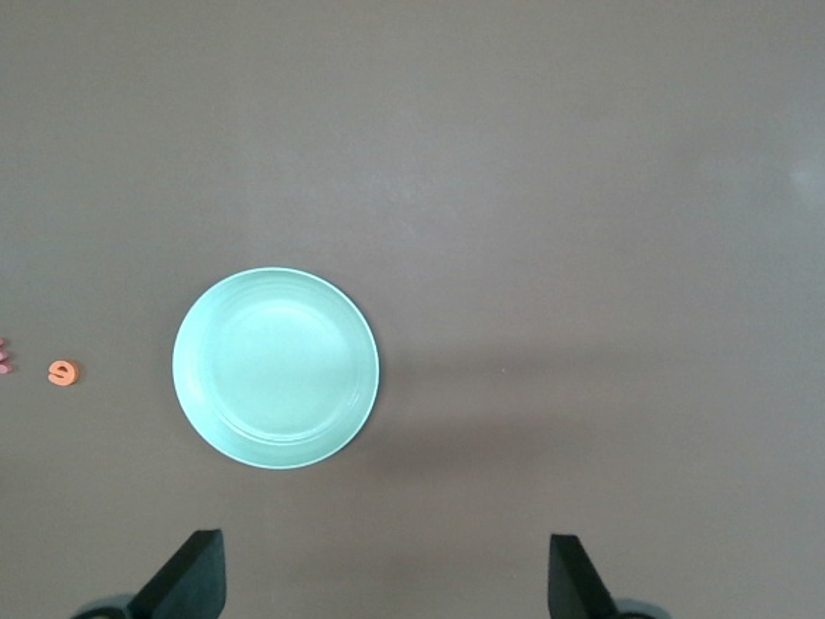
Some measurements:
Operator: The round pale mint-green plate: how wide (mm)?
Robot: 198 mm
